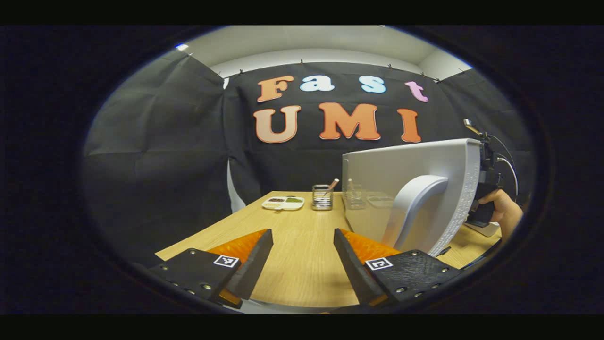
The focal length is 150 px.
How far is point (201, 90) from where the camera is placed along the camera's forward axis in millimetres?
715

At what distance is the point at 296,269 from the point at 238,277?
217mm

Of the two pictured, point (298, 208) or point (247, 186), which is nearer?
point (298, 208)

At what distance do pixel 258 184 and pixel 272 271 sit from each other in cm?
90.0

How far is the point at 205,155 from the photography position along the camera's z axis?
2.667 ft

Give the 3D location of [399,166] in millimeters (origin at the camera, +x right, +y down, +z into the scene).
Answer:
(125, -9, 166)

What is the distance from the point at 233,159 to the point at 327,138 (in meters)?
0.661

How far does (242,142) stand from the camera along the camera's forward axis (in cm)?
101.5

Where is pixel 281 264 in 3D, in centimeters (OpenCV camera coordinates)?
(-4.1, 20.4, 24.3)

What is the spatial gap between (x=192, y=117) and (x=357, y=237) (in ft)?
3.361

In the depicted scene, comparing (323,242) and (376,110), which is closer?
(323,242)

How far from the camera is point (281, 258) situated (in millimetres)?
265

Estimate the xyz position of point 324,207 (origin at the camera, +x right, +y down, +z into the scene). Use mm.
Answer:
(83, 149, 554)

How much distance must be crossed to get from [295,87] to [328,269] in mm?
1133

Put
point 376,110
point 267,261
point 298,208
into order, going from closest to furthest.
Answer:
point 267,261 < point 298,208 < point 376,110

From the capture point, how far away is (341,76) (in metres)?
0.876

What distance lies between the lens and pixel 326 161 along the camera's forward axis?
90.3 cm

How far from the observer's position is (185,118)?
0.628 m

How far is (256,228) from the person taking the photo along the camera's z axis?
1.339ft

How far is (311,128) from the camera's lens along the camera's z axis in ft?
2.962

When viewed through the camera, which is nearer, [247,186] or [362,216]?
[362,216]

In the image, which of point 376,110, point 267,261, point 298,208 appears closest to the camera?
point 267,261

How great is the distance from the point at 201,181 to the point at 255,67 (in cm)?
114.1
